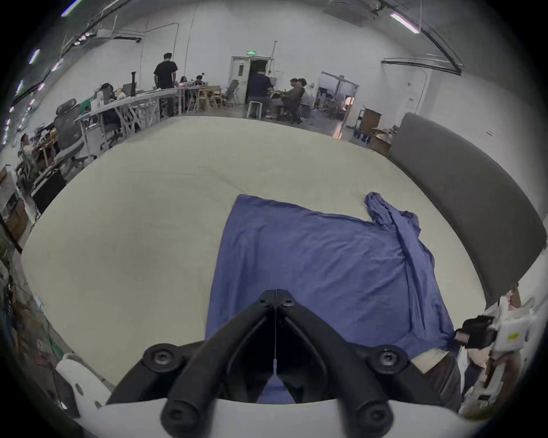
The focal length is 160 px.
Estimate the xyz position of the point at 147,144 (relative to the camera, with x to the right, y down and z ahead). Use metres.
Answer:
(-0.615, -0.368, 0.579)

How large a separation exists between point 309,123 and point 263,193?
4892mm

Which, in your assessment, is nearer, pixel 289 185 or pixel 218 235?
pixel 218 235

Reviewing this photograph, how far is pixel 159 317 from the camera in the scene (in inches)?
6.80

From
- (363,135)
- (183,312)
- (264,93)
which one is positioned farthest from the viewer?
(363,135)

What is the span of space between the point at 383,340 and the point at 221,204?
0.44m

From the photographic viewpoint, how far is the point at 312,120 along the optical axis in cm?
494.0

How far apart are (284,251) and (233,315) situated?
0.15 metres

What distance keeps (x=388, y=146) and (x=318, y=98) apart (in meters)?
3.86

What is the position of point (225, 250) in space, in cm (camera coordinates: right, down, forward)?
(-8.6, 5.5, 27.9)

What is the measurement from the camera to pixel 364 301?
24.7 cm

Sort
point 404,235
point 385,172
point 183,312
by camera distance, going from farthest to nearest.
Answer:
point 385,172 > point 404,235 > point 183,312

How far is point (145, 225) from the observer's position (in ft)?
0.92

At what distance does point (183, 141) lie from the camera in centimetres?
62.4

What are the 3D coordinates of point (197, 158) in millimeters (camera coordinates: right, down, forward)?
(-273, -216, 511)

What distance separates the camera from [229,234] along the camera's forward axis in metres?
0.30

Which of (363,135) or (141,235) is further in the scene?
(363,135)

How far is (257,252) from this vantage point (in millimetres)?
289

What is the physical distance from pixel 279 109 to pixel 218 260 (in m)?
4.39

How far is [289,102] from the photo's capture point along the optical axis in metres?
3.29

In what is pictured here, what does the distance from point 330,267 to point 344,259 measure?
0.138 feet

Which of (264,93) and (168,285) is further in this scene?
(264,93)

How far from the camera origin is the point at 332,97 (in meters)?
5.21
